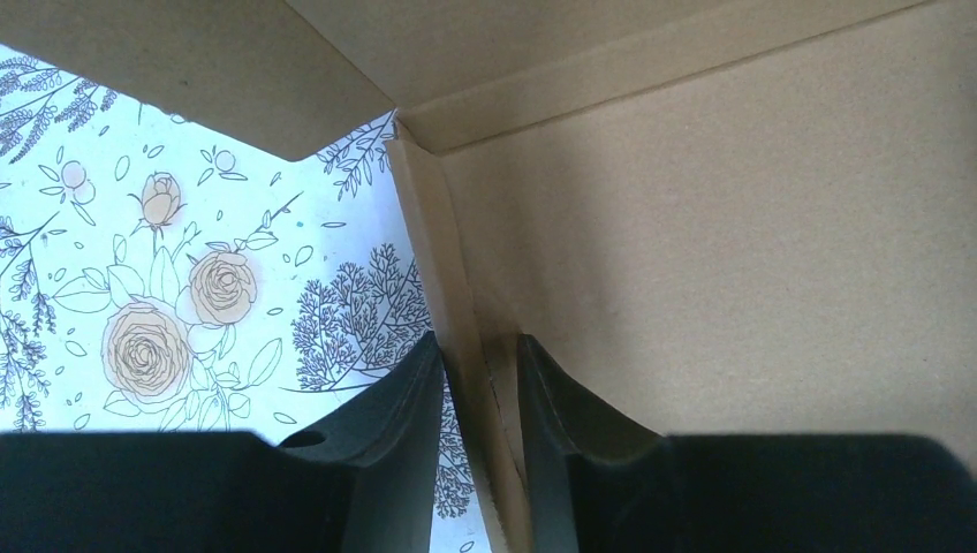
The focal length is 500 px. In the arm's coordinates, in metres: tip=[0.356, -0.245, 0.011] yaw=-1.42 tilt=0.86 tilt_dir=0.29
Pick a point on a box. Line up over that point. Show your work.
Box: at (687, 167)
Going straight down, the gripper lands at: (483, 344)
Error right in the picture ~ 0.058 m
Error up in the picture ~ 0.052 m
Picture right, in the arm's axes = (cos(yaw), sin(yaw)) = (cos(-1.42), sin(-1.42)) = (0.150, -0.989)
Picture up, in the arm's axes = (-sin(yaw), cos(yaw)) = (0.989, 0.150)
Move = error right * picture right + error up * picture up = 0.058 * (0.150, -0.989) + 0.052 * (0.989, 0.150) = (0.060, -0.050) m
Target = tip + move = (0.356, -0.245) + (0.060, -0.050) = (0.416, -0.295) m
Length of the move = sqrt(0.060**2 + (-0.050)**2) = 0.078 m
Lined up before the move (within 0.02 m)? 0.078 >= 0.02, so no
